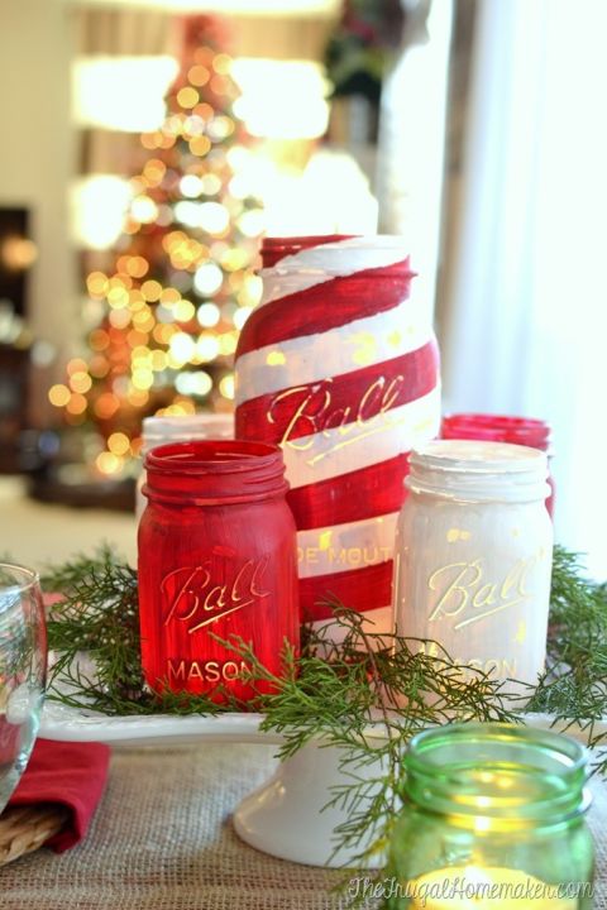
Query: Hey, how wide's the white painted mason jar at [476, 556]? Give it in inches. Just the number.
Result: 3.1
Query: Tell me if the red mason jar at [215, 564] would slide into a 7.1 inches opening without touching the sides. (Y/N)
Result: Y.
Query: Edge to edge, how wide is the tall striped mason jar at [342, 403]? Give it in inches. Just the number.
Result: 4.2
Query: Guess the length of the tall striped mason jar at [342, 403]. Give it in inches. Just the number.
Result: 8.4
